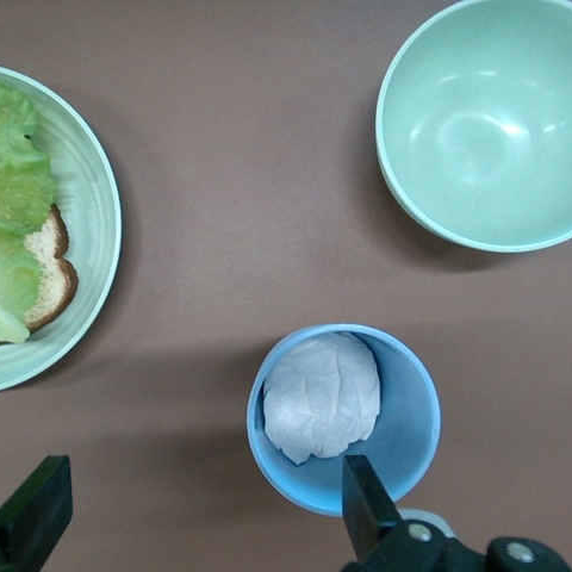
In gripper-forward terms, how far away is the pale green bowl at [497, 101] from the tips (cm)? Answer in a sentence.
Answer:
Moving straight along its axis, the tool tip reaches the level of the pale green bowl at [497, 101] after 12.2cm.
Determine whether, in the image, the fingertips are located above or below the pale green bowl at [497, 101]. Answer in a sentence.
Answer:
The fingertips appear below the pale green bowl at [497, 101] in the image.
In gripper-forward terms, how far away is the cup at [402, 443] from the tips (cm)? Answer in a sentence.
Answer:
Moving straight along its axis, the tool tip reaches the level of the cup at [402, 443] after 4.8cm.
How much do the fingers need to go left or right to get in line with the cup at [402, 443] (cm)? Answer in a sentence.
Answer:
The arm's lateral step to align the jaws with the cup at [402, 443] is 8.6cm to the right.
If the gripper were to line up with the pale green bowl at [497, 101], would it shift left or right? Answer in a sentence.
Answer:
The side of the gripper that the pale green bowl at [497, 101] is on is the right.
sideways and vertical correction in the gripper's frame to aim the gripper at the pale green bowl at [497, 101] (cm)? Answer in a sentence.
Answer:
To line the gripper up with the pale green bowl at [497, 101] in its own frame, it should move 16.4cm to the right and 16.4cm up.
